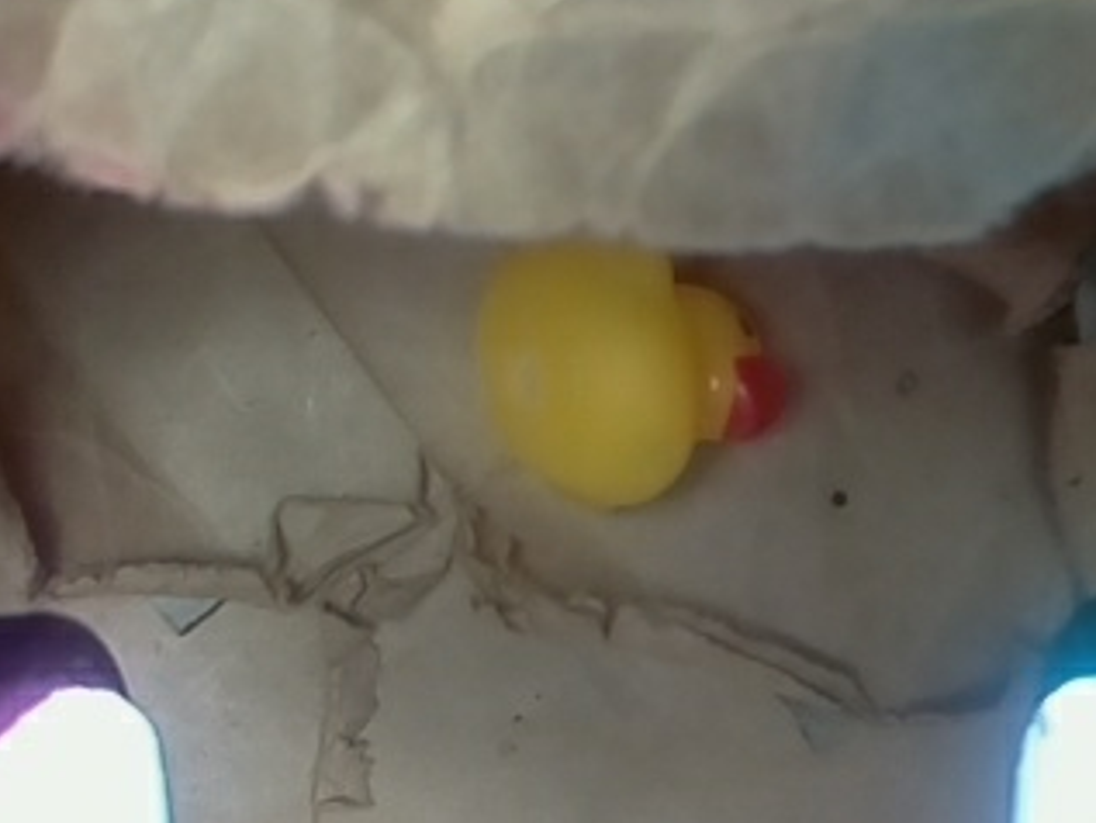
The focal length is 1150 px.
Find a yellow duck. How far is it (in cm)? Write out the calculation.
Pixel: (610, 368)
Opposite edges: (498, 427), (718, 296)
Apparent span = √((718 - 498)² + (427 - 296)²) = 256 px
Physical span ≈ 2.9 cm
Distance from the camera = focal length · physical span / apparent span = 1150 · 2.9 / 256 = 13.0 cm
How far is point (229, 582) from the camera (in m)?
0.138
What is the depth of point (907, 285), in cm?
14.4
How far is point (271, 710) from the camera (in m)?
0.139
